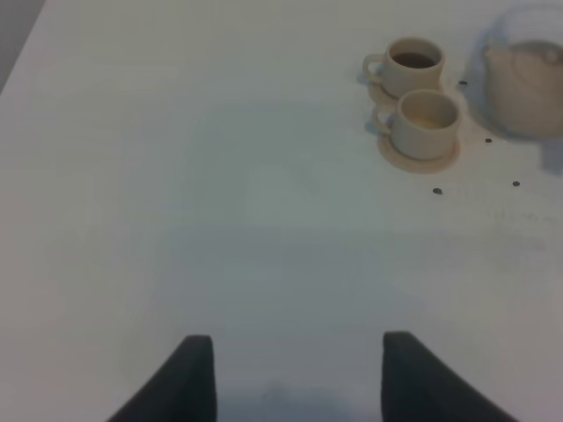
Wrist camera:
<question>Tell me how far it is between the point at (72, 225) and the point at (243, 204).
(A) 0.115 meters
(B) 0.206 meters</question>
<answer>A</answer>
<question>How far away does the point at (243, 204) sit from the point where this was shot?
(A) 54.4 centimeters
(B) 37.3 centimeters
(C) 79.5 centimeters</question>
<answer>B</answer>
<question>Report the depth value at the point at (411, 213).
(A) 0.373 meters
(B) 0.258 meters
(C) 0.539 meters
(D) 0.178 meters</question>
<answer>A</answer>
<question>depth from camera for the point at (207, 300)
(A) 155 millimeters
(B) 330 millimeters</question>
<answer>B</answer>
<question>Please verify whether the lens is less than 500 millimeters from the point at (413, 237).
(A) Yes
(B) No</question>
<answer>A</answer>
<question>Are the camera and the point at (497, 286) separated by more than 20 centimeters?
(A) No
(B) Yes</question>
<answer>B</answer>
